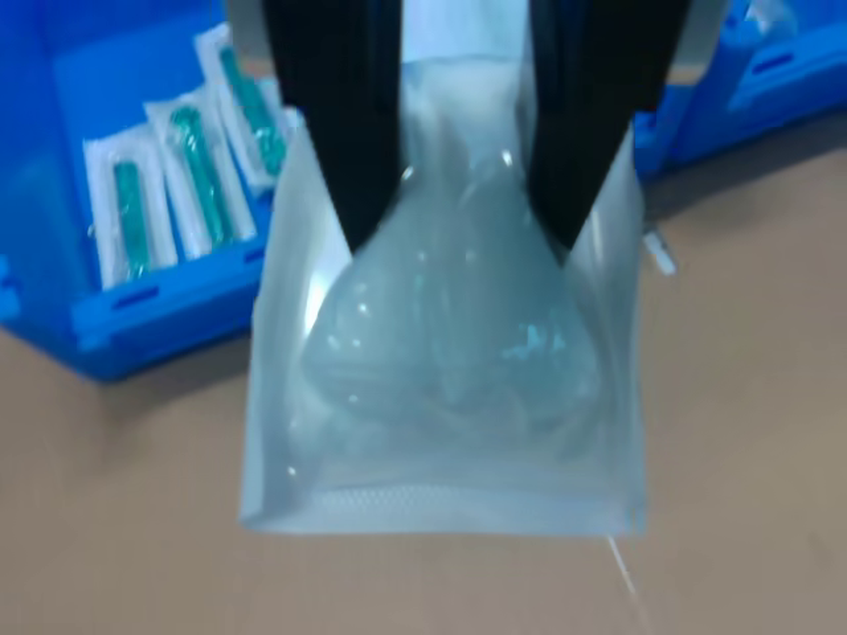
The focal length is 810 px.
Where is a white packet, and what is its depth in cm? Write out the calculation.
Location: (130, 146)
Endpoints: (93, 212), (165, 199)
Span in the image = √((165 − 93)² + (212 − 199)²) = 73 px
True span ≈ 3.7 cm
Depth = focal length × true span ÷ span in the image = 810 × 3.7 ÷ 73 = 41.1 cm
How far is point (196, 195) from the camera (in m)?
0.432
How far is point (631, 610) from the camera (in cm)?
32.3
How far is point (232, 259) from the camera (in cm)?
34.8
